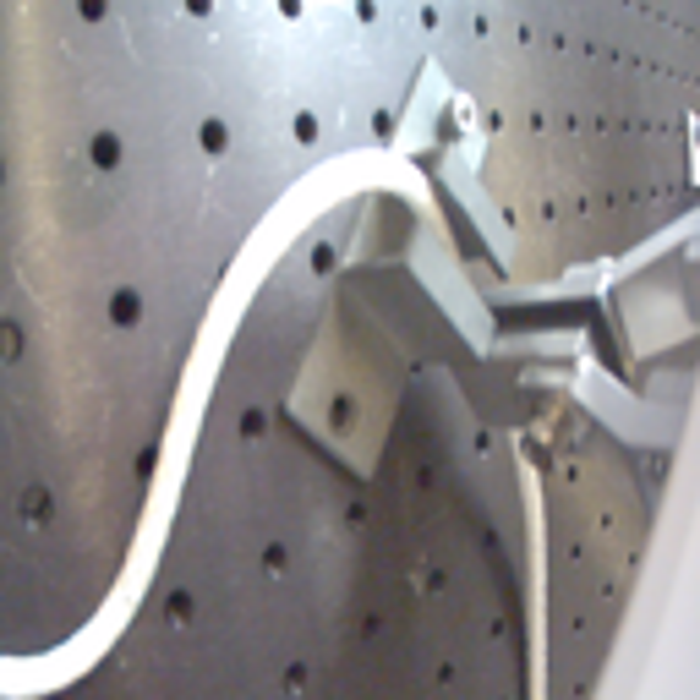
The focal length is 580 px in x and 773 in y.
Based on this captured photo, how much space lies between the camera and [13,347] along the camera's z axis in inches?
4.10

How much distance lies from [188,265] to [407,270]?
1.77 inches

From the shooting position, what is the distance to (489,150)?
0.567ft

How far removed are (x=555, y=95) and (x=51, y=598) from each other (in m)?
0.20

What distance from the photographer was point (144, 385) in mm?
110

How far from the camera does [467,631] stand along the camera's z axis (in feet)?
0.55

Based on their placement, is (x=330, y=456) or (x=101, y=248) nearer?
(x=101, y=248)

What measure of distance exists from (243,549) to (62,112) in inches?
3.10

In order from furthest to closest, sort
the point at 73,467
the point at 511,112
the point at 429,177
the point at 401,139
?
the point at 511,112 → the point at 401,139 → the point at 429,177 → the point at 73,467

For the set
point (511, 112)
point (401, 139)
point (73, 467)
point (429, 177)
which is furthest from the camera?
point (511, 112)

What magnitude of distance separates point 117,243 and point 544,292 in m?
0.09

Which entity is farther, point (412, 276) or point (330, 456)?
point (330, 456)

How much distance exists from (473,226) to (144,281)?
7.2 centimetres

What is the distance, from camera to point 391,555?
0.486 ft

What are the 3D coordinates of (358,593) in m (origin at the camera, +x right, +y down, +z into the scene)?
(0.001, 0.046, 0.142)

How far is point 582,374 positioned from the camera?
3.99 inches

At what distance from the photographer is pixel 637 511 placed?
238 mm

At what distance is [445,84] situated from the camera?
0.16 metres

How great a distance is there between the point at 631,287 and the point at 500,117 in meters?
0.09

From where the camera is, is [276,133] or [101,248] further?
[276,133]

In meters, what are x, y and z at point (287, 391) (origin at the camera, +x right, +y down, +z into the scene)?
(-0.015, 0.006, 0.128)

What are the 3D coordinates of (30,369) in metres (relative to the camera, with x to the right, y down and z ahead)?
(-0.060, 0.002, 0.096)

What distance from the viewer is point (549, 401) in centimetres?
10.8
